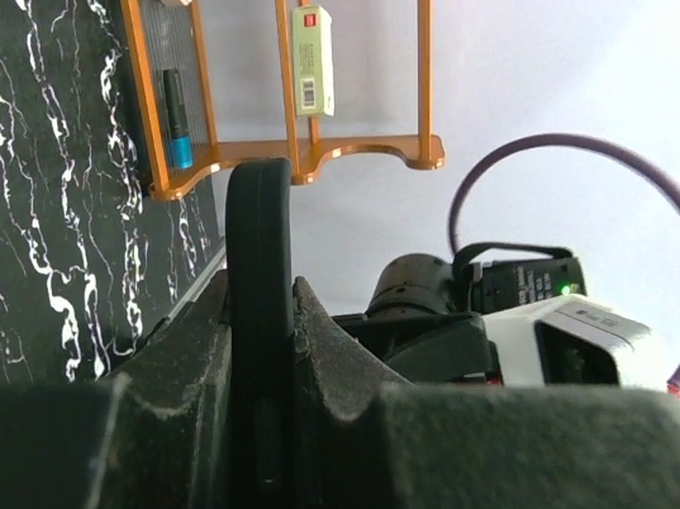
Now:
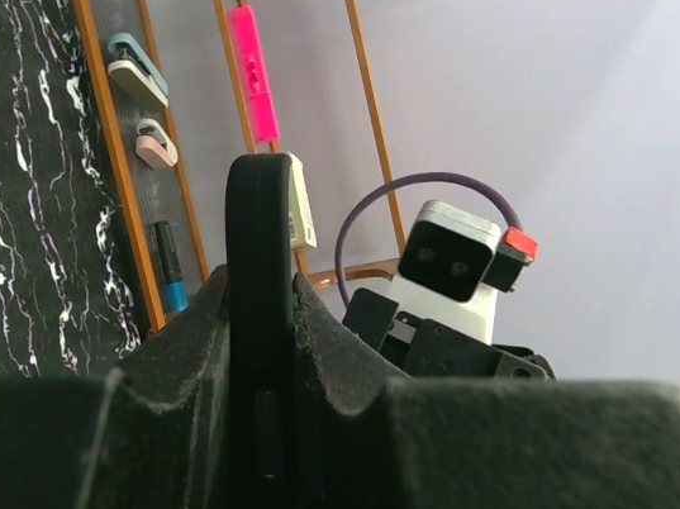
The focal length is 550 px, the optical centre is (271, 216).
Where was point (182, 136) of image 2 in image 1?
out of view
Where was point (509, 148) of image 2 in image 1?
[559, 30]
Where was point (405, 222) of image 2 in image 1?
[434, 92]
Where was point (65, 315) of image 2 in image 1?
[67, 175]
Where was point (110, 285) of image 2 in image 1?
[114, 139]
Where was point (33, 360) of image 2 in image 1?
[35, 223]
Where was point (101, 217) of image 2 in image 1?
[107, 62]
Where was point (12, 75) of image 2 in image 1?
out of view
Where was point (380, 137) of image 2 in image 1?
[426, 5]
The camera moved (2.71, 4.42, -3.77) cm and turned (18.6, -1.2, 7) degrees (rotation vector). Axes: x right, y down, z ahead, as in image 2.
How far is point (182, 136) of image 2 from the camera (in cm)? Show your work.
Match in image 1: out of view, so can't triangulate
Depth by eye: about 81.7 cm
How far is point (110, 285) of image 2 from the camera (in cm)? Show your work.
Match in image 1: (114, 139)
Lens distortion: small
With the camera's turn undone = (114, 139) rotated by (-18.6, 1.2, -7) degrees = (127, 338)
Shift in y = 338 - 285 = 53 px
Pixels from centre = 338 - 216 = 122 px
Depth = (focal length * move down - pixels from centre * move ahead) / shift = (550 * 4.42 - 122 * (-3.77)) / 53 = (2431 - (-459.94)) / 53 = 2890.94 / 53 = 54.5 cm
